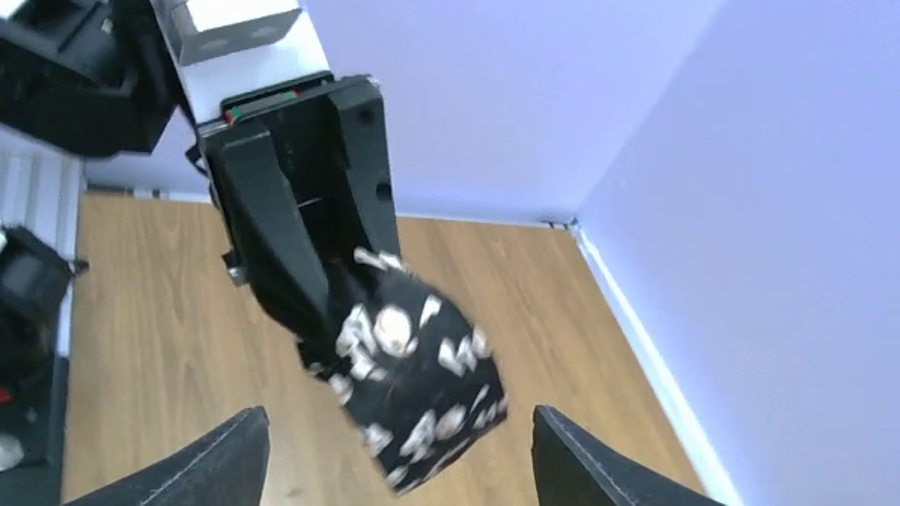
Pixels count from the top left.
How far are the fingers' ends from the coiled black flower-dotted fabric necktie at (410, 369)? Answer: I'd put it at 93 millimetres.
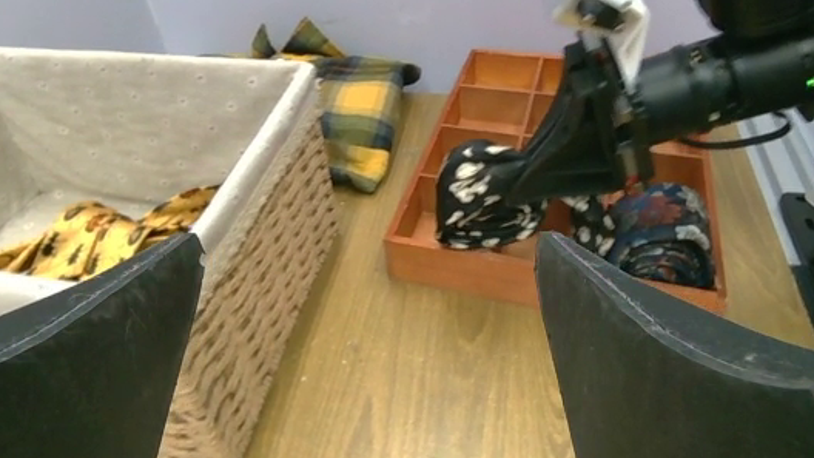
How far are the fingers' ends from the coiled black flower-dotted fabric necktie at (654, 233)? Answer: I'd put it at 354 millimetres.
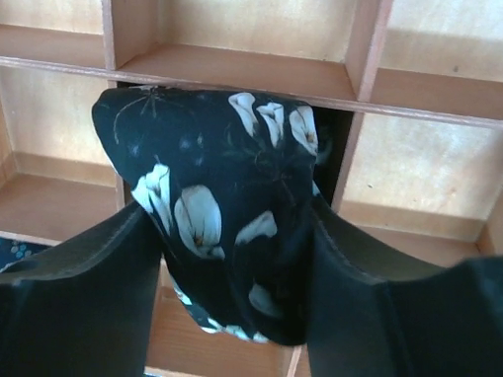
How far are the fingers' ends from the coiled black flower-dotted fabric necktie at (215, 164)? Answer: I'd put it at 48 millimetres.
